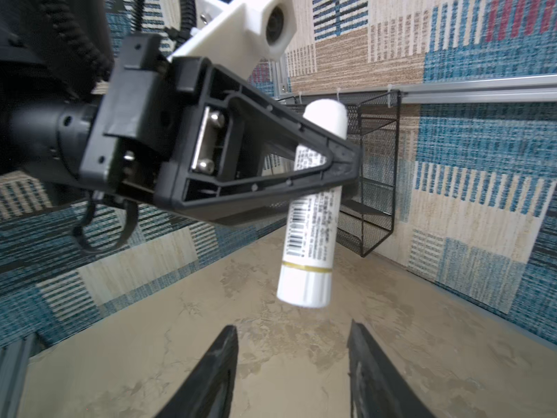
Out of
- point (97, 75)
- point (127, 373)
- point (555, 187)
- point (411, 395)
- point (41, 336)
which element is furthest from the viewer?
point (41, 336)

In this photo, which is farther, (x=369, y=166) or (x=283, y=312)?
(x=369, y=166)

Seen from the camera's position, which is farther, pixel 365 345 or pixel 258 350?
pixel 258 350

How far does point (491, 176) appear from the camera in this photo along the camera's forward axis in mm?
391

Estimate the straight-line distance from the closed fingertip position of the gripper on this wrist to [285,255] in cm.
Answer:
3.3

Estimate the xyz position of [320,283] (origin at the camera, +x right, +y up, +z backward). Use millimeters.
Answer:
(19, -31, -105)

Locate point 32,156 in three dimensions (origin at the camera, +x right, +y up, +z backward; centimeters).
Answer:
(-12.4, 2.5, -12.8)

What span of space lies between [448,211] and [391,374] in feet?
1.690

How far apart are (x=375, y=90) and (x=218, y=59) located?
0.418 m

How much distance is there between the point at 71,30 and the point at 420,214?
0.588m

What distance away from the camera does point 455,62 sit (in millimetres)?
376

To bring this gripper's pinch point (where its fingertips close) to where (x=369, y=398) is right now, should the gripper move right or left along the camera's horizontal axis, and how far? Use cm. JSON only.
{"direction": "right", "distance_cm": 2.5}

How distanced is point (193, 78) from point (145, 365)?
0.516 metres

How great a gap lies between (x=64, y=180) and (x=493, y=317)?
629mm

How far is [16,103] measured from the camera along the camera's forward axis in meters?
0.129

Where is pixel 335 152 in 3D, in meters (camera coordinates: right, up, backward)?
(0.026, 0.024, -0.106)

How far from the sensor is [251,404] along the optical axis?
0.366 meters

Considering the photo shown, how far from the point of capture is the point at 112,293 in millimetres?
630

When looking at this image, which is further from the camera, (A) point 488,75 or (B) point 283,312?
(B) point 283,312

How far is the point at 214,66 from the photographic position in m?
0.107

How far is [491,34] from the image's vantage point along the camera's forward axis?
0.331 m

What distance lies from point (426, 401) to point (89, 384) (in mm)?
554

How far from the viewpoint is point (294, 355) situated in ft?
1.381

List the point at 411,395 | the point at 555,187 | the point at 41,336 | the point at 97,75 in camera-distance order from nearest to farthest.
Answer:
the point at 411,395 → the point at 97,75 → the point at 555,187 → the point at 41,336

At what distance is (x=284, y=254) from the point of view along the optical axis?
113 mm

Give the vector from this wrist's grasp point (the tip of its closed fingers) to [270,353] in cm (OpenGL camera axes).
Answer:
(-1.8, -19.6, -33.7)

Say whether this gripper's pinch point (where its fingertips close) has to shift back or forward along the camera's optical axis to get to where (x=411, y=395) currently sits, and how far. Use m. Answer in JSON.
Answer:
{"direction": "back", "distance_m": 0.035}
